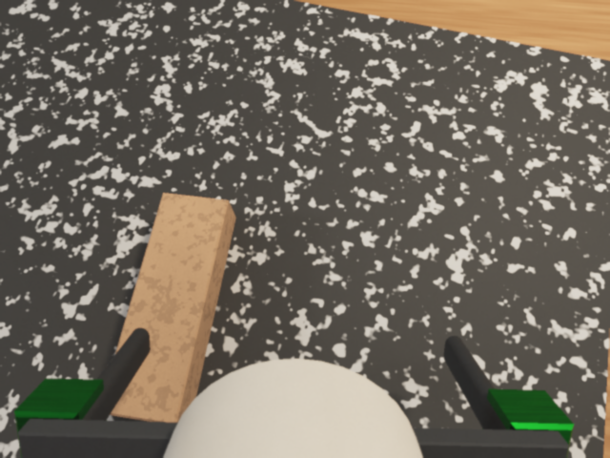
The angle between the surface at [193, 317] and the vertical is 90 degrees.
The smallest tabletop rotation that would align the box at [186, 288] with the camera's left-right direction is 82 degrees.
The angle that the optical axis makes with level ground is 67 degrees.
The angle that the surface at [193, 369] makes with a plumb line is 1 degree.
